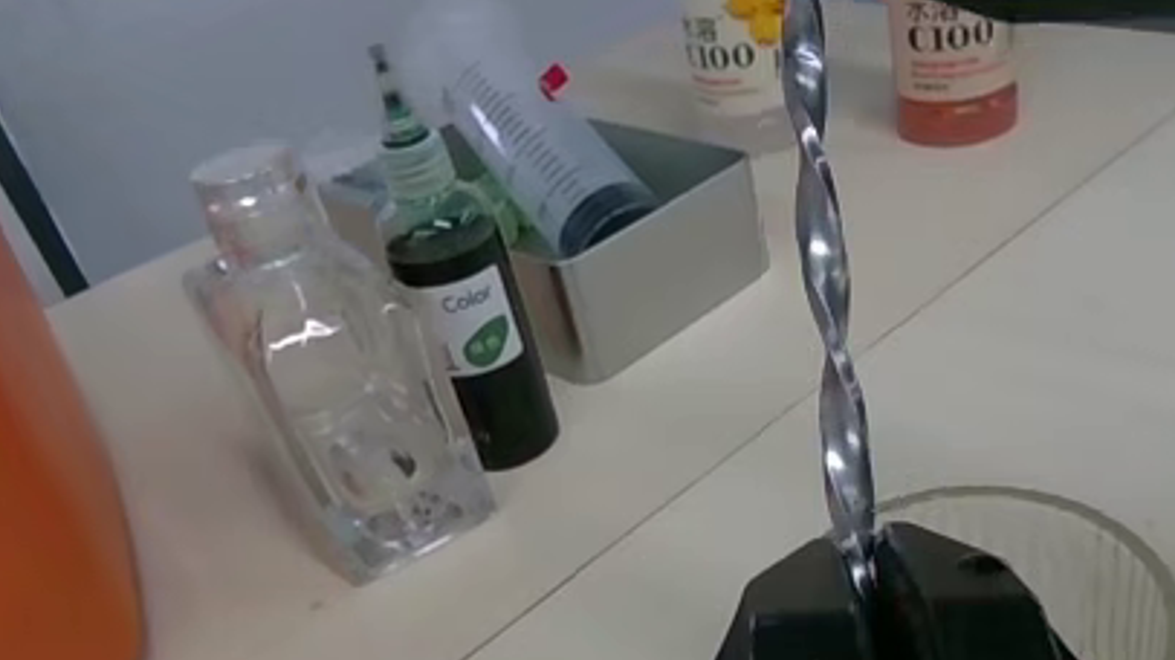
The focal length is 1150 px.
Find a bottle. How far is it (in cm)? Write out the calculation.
Location: (377, 458)
Edge pixels: (227, 155), (422, 552)
Span in the image = √((422 - 227)² + (552 - 155)²) = 442 px
Physical span ≈ 13.4 cm
Depth = focal length · physical span / span in the image = 1150 · 13.4 / 442 = 34.9 cm
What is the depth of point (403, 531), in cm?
36.7
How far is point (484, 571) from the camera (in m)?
0.371
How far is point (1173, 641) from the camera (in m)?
0.187
